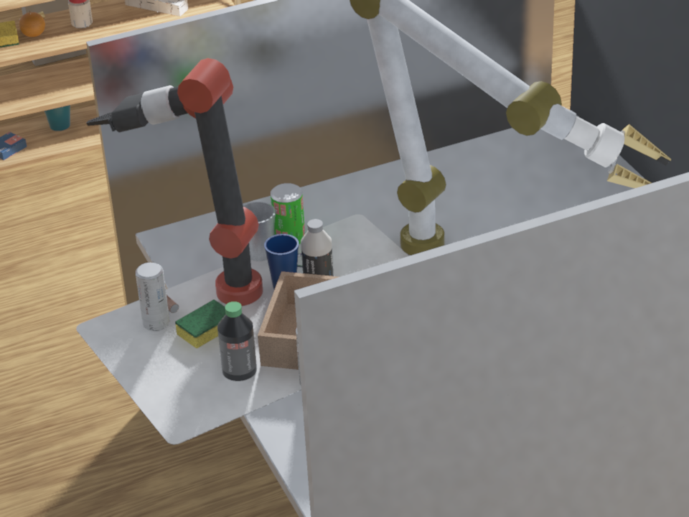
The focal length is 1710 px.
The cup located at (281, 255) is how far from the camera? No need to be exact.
3.4 m

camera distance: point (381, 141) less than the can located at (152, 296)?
no

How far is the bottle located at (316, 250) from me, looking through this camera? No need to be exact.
3.4 m

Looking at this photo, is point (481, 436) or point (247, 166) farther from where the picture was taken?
point (247, 166)

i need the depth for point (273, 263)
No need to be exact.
3.4 m

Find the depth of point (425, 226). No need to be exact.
3.5 m

